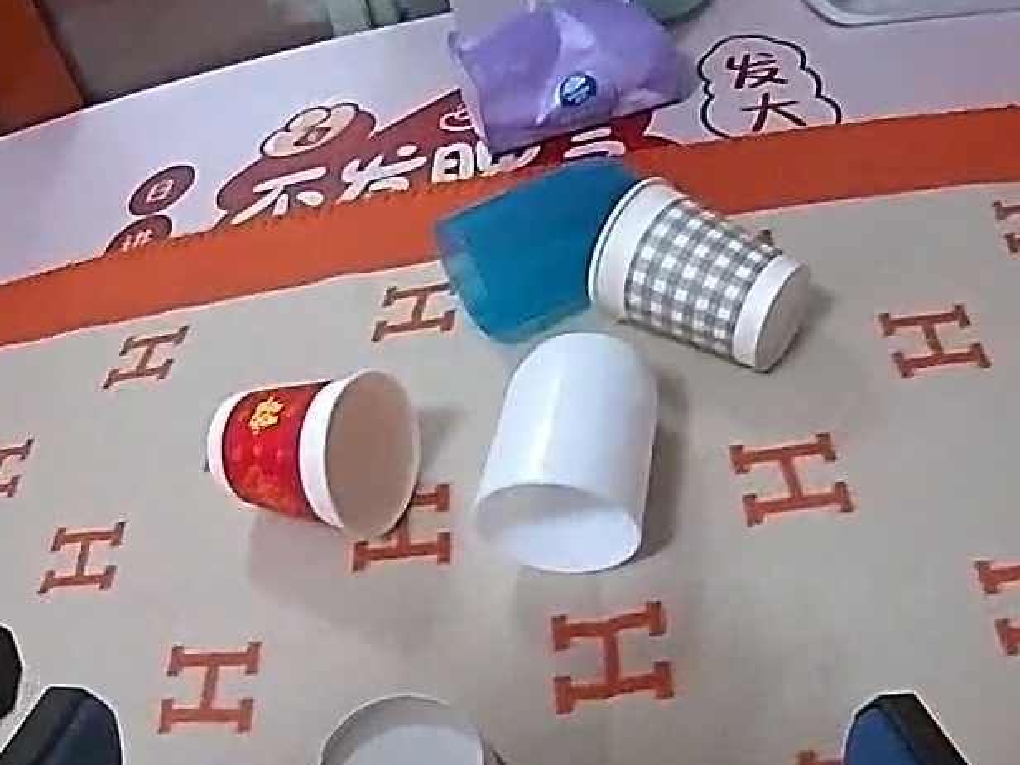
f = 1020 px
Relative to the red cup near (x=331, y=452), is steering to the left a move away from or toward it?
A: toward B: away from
A
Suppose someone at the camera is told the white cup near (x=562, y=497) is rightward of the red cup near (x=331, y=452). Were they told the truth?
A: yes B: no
A
